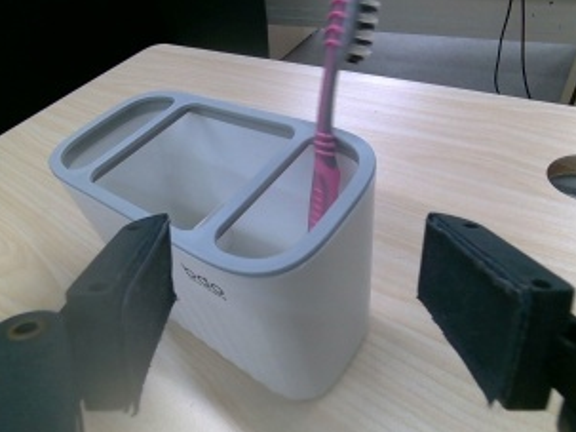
How big is the depth gap between pixel (556, 65) and the grey-white toothbrush holder at (276, 303) (millimeters)? Leave out the unit.
1378

How big is the depth gap between pixel (251, 16) and pixel (521, 149) (millimeters)? Leave out the unit.
1161

How big is the depth gap between pixel (175, 10) and pixel (59, 88) (millimeters)? Leave out the unit.
195

How big is the depth gap between pixel (166, 398) and the pink toothbrush at (324, 151) (millimeters)? Leave out the unit.
51

If I'm looking through this camera, how far away is pixel (170, 337) (millimeters)? Leave out the unit.
242

What's the as-the-crow-flies distance from the grey-white toothbrush holder at (276, 303) to the pink toothbrush at (324, 151) (millimeters)? Leave out the unit.
63

What's the spatial distance between pixel (170, 337) and pixel (175, 10) (millimeters)? Leave out the unit.
1280

